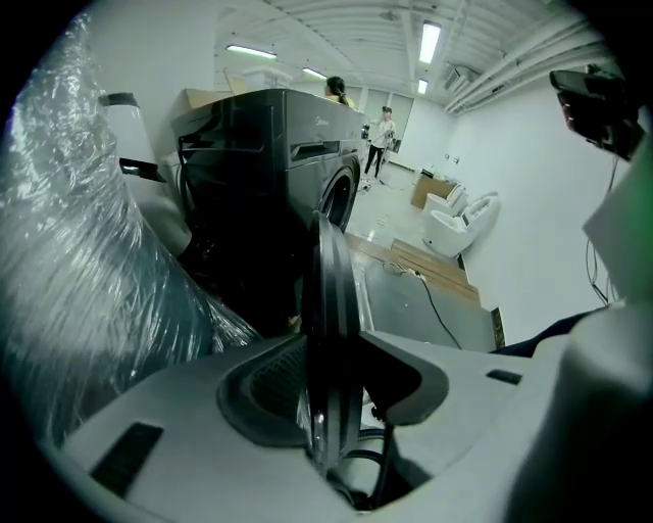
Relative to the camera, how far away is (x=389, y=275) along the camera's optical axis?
1046mm

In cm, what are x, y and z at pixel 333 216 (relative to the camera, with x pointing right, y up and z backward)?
(1.9, 22.3, -78.1)

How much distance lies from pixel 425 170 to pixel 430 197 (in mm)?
746

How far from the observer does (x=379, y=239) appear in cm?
177.0

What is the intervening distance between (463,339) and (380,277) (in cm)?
72.4

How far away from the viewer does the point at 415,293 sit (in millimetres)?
964

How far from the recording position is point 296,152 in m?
0.242

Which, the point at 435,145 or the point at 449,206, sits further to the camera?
the point at 435,145

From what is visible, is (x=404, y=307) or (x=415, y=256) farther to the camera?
(x=415, y=256)

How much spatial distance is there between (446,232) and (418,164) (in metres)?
4.634

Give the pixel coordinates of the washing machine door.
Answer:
(332, 260)

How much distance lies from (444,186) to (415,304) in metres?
2.501

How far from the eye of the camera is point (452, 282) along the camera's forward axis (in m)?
1.230

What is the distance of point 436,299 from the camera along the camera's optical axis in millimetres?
947

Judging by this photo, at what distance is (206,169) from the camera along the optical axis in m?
0.299

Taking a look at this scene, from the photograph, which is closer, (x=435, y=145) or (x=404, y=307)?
(x=404, y=307)

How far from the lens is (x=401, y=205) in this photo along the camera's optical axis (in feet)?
8.405

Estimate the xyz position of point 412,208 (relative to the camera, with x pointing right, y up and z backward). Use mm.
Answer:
(1532, 921, -2562)
